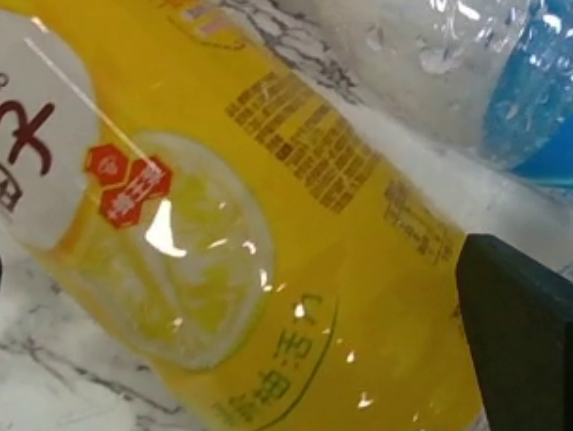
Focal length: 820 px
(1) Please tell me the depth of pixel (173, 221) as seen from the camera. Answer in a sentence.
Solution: Looking through the camera, pixel (173, 221) is about 5.8 inches away.
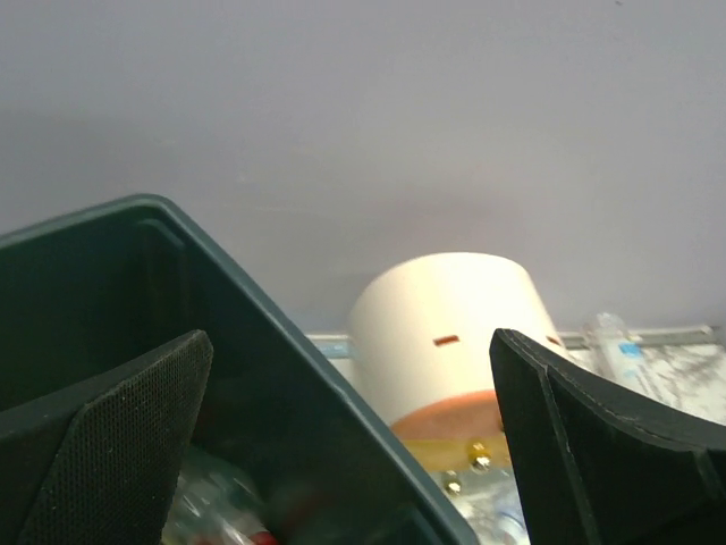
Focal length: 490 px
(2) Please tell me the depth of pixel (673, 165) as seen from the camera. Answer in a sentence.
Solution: Looking through the camera, pixel (673, 165) is about 22.4 inches away.
